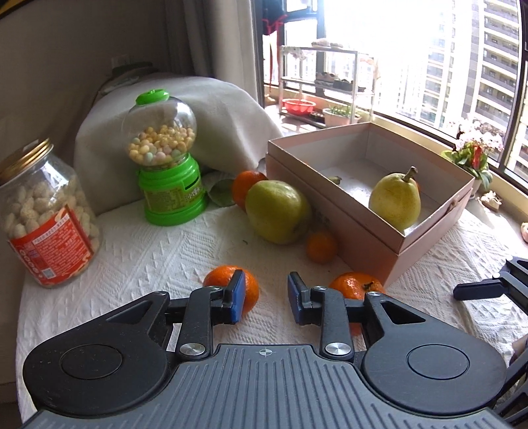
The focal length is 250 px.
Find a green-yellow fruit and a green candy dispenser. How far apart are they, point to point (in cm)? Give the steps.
Green-yellow fruit: pixel (277, 211), depth ≈ 21.9 cm
Green candy dispenser: pixel (168, 164), depth ≈ 24.9 cm
Offset in the image plane ≈ 12.6 cm
Depth offset = 24.9 − 21.9 = 3.0 cm
Straight-line distance = √(offset in the image plane² + depth offset²) = √(12.6² + 3.0²) = 13.0 cm
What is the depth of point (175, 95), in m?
0.285
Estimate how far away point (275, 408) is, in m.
0.041
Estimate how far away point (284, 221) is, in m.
0.219
